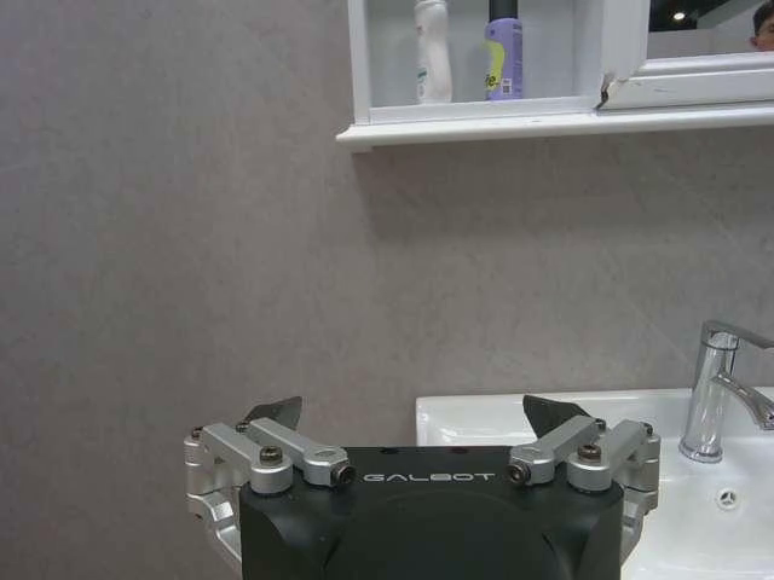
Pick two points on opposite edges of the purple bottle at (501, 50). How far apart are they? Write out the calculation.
Actual size ≈ 3.7 cm
Edge pixels: (490, 50), (521, 50)
Size in pixels = 521 - 490 = 31 px
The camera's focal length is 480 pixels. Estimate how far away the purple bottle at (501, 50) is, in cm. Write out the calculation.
Depth = focal length × actual size / size in pixels = 480 × 3.7 / 31 = 57.3 cm
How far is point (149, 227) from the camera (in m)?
0.699
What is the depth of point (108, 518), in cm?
82.0
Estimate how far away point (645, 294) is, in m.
0.684
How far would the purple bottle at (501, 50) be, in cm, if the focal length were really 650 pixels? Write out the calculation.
Depth = focal length × actual size / size in pixels = 650 × 3.7 / 31 = 77.6 cm
